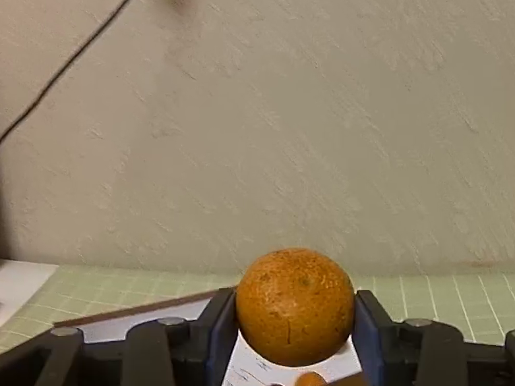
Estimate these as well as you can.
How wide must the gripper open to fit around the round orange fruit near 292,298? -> 3.4 centimeters
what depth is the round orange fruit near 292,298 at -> 13.8 centimeters
